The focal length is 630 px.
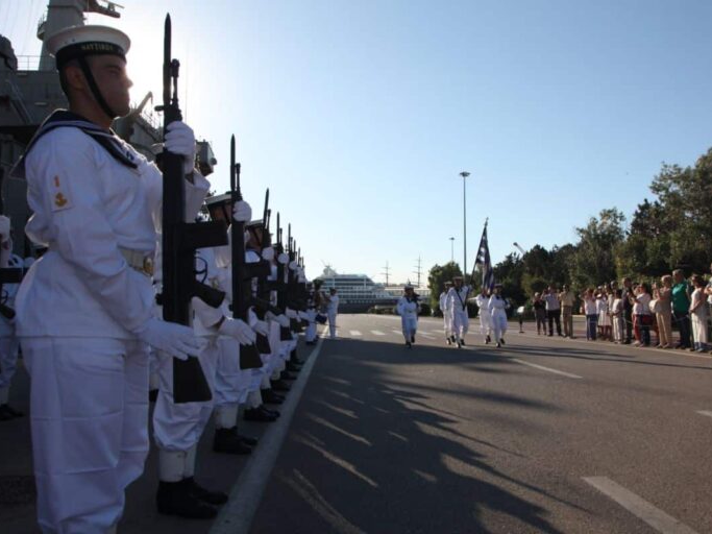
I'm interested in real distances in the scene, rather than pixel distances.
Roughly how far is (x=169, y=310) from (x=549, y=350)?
14.4 meters

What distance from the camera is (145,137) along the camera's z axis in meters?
35.4

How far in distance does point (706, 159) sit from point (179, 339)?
44546 mm

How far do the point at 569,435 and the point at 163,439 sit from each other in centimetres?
390

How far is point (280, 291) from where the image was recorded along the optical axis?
8.62 meters

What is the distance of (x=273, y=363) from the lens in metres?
8.96

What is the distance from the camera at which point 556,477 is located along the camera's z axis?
15.4ft

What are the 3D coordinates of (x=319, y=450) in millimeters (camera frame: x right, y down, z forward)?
(-332, 1665, 5732)

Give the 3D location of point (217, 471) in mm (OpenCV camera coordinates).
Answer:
(-1092, 1613, 4963)

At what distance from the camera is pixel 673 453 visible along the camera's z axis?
5.32 meters

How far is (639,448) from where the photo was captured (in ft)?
18.0

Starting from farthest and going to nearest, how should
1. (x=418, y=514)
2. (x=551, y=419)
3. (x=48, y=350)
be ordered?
1. (x=551, y=419)
2. (x=418, y=514)
3. (x=48, y=350)

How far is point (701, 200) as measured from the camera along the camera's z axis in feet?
128

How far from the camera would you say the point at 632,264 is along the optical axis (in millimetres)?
39588

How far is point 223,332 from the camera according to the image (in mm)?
3117

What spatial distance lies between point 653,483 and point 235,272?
11.2 feet

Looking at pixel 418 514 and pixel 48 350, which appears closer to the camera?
pixel 48 350

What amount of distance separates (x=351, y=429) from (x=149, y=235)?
4.38m

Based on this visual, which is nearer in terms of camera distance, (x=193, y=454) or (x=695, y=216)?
(x=193, y=454)

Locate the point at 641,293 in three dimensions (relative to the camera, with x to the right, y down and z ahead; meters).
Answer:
(8.10, 0.76, 17.81)

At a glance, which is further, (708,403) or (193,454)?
(708,403)

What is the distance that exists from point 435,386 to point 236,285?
559cm

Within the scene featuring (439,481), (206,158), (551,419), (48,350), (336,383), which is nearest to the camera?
(48,350)
